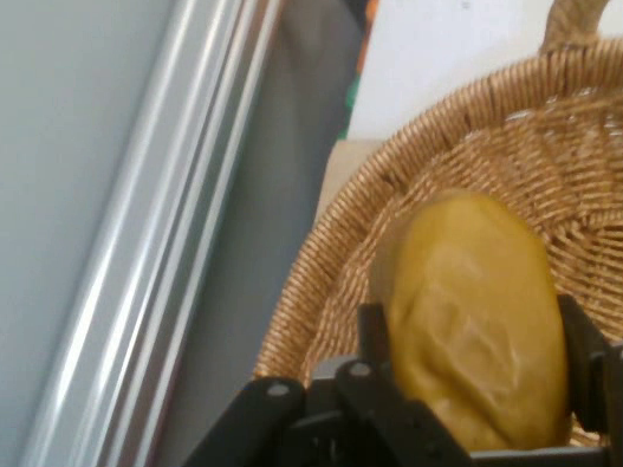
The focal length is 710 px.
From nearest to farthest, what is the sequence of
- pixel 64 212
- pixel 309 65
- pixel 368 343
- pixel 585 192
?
pixel 368 343
pixel 585 192
pixel 64 212
pixel 309 65

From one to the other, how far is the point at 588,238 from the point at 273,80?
0.48 meters

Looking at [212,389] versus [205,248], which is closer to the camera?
[205,248]

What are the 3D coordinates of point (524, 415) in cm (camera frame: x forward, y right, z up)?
(14.6, 4.3, -3.7)

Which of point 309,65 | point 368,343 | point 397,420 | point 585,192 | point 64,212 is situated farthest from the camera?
point 309,65

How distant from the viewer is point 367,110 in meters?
0.41

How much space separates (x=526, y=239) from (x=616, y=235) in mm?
150

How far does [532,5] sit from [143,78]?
318mm

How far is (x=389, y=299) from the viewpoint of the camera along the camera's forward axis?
16.9 cm

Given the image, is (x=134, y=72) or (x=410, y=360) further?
(x=134, y=72)

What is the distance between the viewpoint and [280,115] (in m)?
0.75

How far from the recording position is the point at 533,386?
149mm

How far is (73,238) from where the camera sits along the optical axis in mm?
526

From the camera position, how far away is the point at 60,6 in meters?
0.51

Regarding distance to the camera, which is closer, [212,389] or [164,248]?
[164,248]

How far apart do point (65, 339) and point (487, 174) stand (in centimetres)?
33.7

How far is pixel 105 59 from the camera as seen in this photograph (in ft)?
1.78

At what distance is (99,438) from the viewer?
487 mm

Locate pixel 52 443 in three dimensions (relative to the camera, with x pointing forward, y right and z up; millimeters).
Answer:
(492, -173, -141)

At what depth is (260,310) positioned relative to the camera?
732mm

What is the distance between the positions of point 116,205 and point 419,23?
265 mm

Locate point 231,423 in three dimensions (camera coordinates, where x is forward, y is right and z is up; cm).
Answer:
(12.5, -1.4, -3.3)

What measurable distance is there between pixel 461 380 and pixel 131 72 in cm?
47.6
